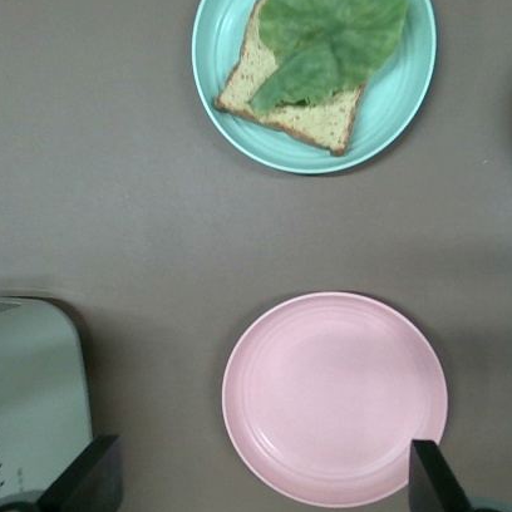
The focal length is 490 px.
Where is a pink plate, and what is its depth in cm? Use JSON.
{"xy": [334, 382], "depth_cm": 45.1}
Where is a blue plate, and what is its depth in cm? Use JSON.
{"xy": [395, 93], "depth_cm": 40.8}
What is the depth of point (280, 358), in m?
0.452
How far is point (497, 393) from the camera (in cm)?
44.1
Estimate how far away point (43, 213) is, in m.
0.455
